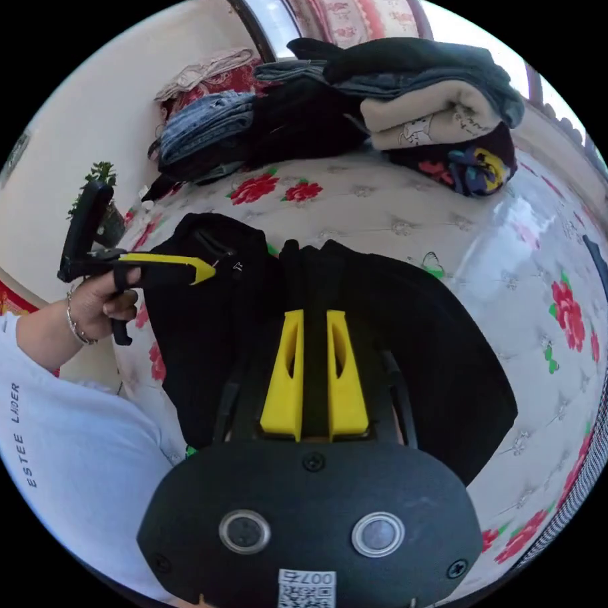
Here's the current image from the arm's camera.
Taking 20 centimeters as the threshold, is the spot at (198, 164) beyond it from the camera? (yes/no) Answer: yes
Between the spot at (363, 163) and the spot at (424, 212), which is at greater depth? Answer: the spot at (363, 163)
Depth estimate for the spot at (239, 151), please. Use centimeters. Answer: roughly 43.1 centimeters
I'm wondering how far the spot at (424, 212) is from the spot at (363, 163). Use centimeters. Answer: roughly 20.6 centimeters
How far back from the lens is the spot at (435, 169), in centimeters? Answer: roughly 25.5 centimeters
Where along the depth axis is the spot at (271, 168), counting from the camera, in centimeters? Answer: roughly 43.9 centimeters
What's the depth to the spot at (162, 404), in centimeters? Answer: roughly 21.4 centimeters
